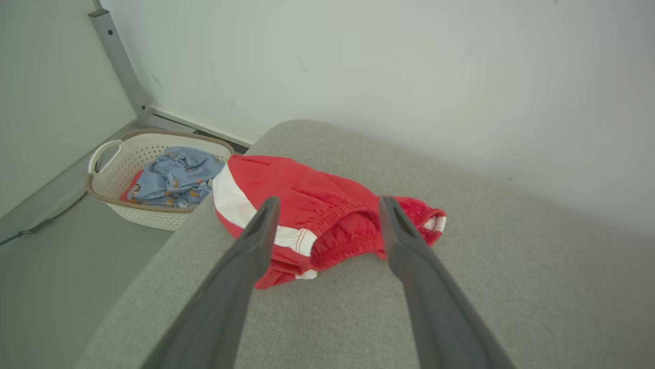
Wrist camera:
What's the distance from my viewpoint to the garment at <306, 214>? Answer: Roughly 23.4 centimeters
The surface at <499, 157> is how far from the camera? Answer: Roughly 52.8 centimeters
Could you work out the distance between the surface at <512, 138> and the surface at <250, 167>? Answer: Roughly 51.0 centimeters
Estimate the distance between the camera and the surface at <107, 256>. Answer: Roughly 56.5 centimeters
What is the Euclidean distance between the garment at <306, 214> and the surface at <322, 196>? Answer: Roughly 2.8 centimeters
Range to the surface at <322, 196>? Answer: Roughly 25.1 centimeters
What is the distance between the surface at <519, 104> and the surface at <499, 157>, measured point to point? Answer: Roughly 12.3 centimeters
